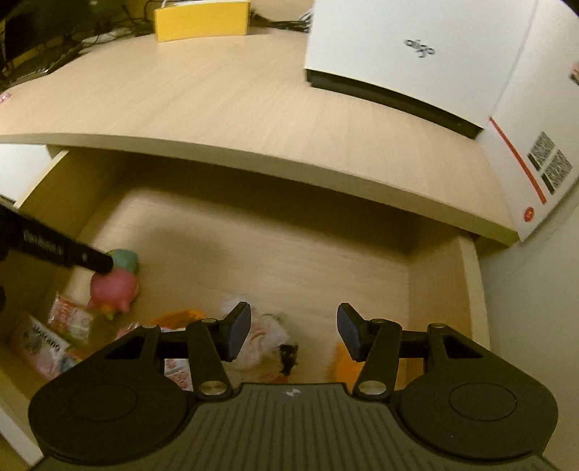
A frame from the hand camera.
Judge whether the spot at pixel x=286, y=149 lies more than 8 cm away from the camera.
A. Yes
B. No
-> A
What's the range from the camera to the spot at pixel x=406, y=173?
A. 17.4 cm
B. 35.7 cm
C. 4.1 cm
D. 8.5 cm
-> A
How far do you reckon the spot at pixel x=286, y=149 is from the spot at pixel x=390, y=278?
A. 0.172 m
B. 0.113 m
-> A
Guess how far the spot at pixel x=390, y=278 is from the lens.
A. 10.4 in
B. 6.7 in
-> A
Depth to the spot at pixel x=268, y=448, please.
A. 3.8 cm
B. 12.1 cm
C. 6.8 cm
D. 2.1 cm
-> A
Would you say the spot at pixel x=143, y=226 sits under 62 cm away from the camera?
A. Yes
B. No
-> A
